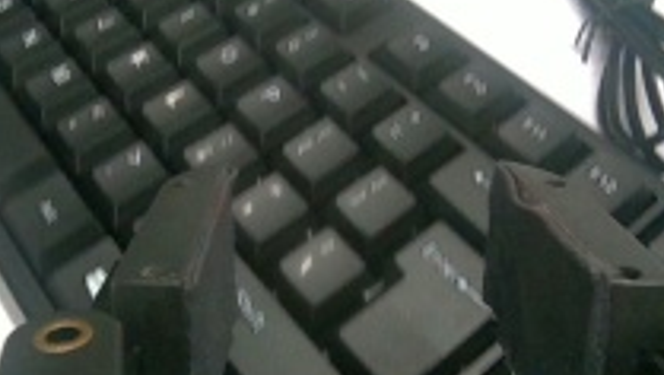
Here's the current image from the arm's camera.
I want to know how far pixel <265, 344> is from the camera. (in inches)
About 5.3in
how far away is pixel <36, 338> from the camera in this shot
(in inches)
About 2.7in
I'd like to know the distance between pixel <265, 344> and pixel <557, 1>. (in inches)
About 6.0in
farther from camera: pixel <312, 166> or pixel <557, 1>?
Pixel <557, 1>
Along the viewing direction, how far away is pixel <446, 271>? (in inches)
About 5.6in
